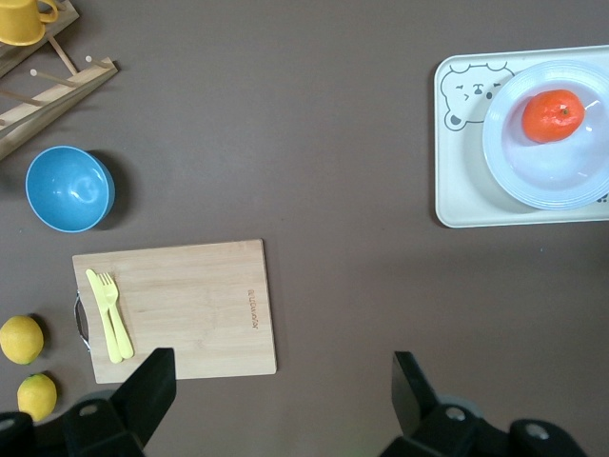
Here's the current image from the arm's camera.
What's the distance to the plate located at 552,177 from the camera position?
Around 58.7 cm.

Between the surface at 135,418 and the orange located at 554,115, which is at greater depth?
The orange located at 554,115.

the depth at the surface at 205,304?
Around 63.2 cm.

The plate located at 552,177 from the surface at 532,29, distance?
Around 22.9 cm.

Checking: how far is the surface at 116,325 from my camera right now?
Around 63.4 cm.

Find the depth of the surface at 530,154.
Around 58.4 cm.

